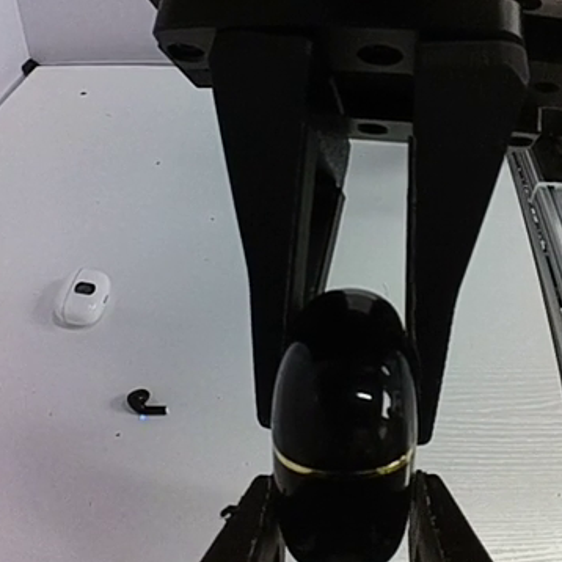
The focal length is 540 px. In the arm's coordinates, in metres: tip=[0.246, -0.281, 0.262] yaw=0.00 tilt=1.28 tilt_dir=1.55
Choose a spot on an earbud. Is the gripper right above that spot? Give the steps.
Earbud: at (142, 407)
Going straight down, the gripper lands at: (349, 498)
Offset right in the image ≈ -0.142 m
Offset up in the image ≈ 0.142 m
Image right, in the arm's axes = (cos(yaw), sin(yaw)) = (cos(0.00), sin(0.00)) = (1.000, 0.000)
Image up, in the arm's axes = (-sin(yaw), cos(yaw)) = (0.000, 1.000)
Move = offset right × image right + offset up × image up = -0.142 × (1.000, 0.000) + 0.142 × (0.000, 1.000) = (-0.142, 0.142) m
Target = tip + move = (0.246, -0.281) + (-0.142, 0.142) = (0.104, -0.139) m
Distance to move = √((-0.142)² + 0.142²) = 0.201 m
Lined up (within 0.02 m)? 0.201 ≥ 0.02, so no
